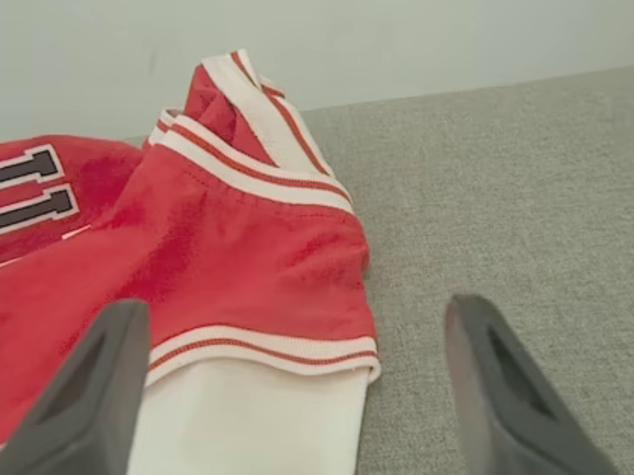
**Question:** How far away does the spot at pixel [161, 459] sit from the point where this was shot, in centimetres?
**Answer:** About 18.3 centimetres.

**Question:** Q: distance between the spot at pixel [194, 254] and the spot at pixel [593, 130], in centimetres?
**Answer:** About 20.7 centimetres.

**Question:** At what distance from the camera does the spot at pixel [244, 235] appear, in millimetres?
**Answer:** About 256 millimetres.

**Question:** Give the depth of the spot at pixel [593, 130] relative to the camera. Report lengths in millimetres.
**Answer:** About 352 millimetres.

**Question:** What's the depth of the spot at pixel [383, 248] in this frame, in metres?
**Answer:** About 0.281 metres.

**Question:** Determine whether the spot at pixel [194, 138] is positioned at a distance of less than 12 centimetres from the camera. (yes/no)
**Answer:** No.

